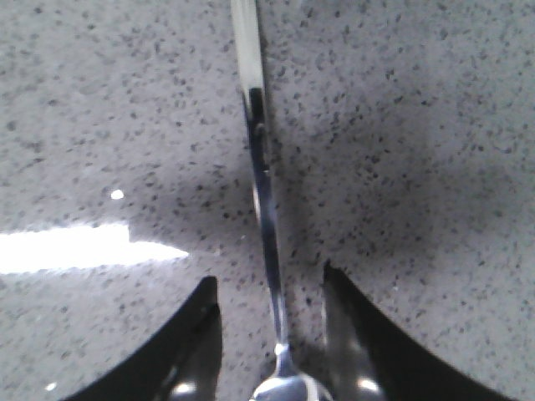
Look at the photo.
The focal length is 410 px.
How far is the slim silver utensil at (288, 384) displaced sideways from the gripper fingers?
0.6 cm right.

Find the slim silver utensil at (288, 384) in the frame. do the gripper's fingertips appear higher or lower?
Higher.

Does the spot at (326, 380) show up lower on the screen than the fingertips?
Yes.

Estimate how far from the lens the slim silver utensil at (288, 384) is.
16.7 cm.

